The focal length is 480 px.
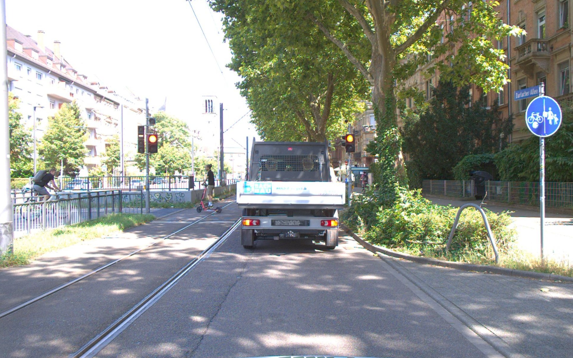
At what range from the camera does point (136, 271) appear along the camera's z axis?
788cm

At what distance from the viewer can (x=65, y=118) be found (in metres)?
50.1

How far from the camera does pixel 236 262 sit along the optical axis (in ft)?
28.6

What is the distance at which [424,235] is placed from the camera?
9.25 m

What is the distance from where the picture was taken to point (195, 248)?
10282 mm

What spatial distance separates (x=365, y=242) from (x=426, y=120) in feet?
68.3

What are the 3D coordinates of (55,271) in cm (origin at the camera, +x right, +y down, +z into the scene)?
(-378, 144, 796)

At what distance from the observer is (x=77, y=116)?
2382 inches

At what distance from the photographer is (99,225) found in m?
13.6

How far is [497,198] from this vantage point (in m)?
20.8

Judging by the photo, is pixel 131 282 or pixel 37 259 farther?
pixel 37 259

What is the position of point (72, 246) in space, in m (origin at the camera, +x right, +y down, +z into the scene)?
(-4.57, 1.38, 10.38)

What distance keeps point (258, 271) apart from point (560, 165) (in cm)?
1325

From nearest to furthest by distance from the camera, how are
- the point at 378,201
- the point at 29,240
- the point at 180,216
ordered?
the point at 29,240 → the point at 378,201 → the point at 180,216

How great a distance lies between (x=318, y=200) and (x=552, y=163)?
11378 millimetres

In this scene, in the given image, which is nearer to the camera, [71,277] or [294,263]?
[71,277]

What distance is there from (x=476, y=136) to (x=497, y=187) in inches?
402

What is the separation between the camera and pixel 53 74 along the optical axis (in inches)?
2634

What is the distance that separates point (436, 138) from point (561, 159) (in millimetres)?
12537

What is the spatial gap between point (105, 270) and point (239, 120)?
103ft

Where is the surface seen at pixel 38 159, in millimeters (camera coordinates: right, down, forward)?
(-27459, -2037, 53824)

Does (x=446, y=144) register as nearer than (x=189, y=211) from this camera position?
No

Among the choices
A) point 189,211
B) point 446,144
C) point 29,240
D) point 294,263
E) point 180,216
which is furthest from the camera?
point 446,144
